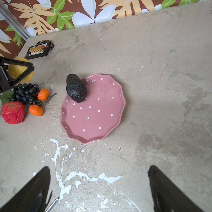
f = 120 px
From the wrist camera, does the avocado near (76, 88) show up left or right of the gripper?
Aligning the TCP with the avocado near (76, 88) requires a shift to the left.
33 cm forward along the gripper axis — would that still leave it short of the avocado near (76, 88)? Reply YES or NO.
NO
